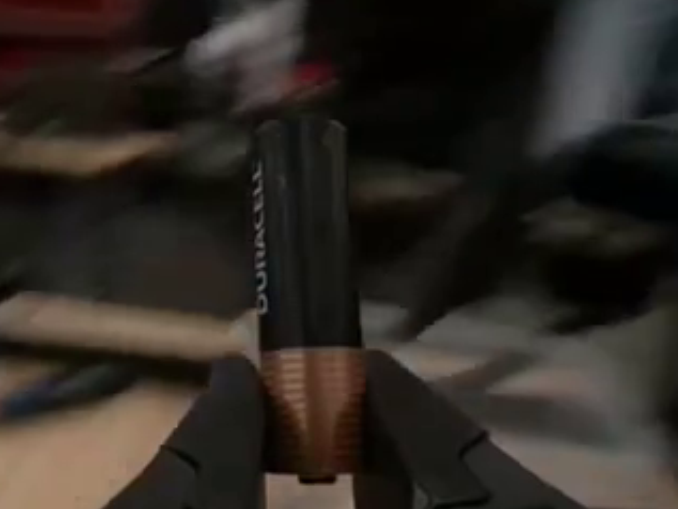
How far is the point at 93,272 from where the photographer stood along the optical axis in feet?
10.846

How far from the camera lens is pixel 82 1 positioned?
3331 millimetres

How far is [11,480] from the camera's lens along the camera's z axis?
0.521 m

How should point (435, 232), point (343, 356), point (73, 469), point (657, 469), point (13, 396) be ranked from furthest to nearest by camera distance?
1. point (657, 469)
2. point (13, 396)
3. point (73, 469)
4. point (435, 232)
5. point (343, 356)

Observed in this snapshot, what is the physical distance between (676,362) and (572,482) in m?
0.142

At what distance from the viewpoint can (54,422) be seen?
616 millimetres

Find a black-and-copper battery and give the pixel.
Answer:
(302, 298)

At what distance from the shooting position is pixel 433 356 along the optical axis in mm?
646

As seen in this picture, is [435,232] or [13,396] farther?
[13,396]

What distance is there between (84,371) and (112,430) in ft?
0.335

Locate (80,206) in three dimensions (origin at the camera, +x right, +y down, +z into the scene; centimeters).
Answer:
(-111.7, -21.0, 286.1)

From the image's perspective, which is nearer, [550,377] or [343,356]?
[343,356]

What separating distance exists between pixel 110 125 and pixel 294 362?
3.247 meters

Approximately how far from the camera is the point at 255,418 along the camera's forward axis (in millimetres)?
82

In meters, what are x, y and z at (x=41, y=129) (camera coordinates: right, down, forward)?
(-1.220, -0.518, 2.699)

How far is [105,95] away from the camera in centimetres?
311.9

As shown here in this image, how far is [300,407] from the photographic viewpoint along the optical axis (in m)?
0.089

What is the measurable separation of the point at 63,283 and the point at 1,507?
2.569 metres
